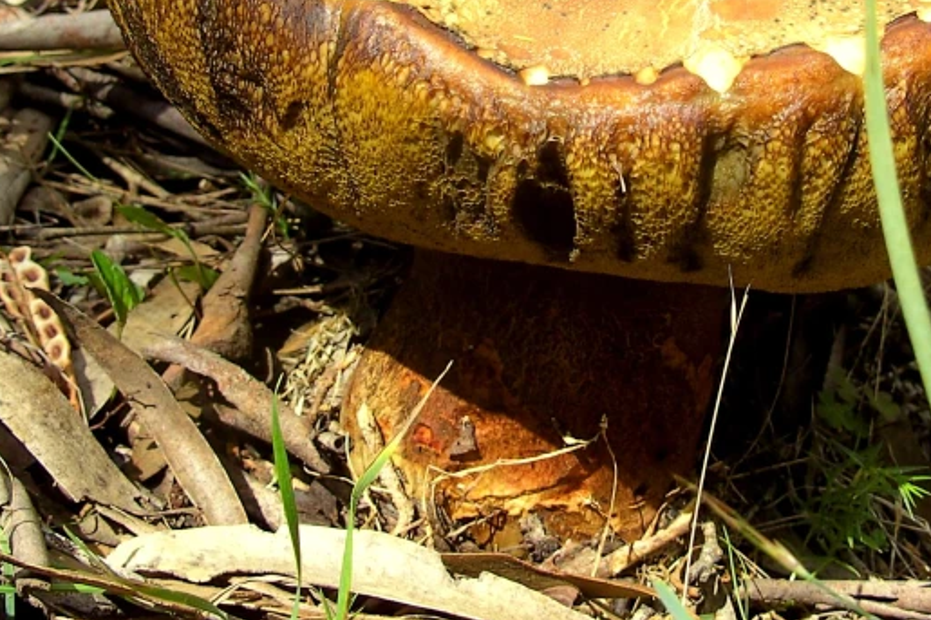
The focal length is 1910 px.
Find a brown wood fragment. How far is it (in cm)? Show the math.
Location: (159, 418)
Endpoints: (42, 291), (241, 525)
Apparent span = sqrt((241 - 42)**2 + (525 - 291)**2) = 307 px
True span ~ 5.0 cm
Distance = focal length * true span / apparent span = 1910 * 5.0 / 307 = 31.1 cm
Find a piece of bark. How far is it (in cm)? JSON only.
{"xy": [910, 597], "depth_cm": 30.5}
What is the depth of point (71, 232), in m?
0.343
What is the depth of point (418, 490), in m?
0.305
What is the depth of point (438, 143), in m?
0.241
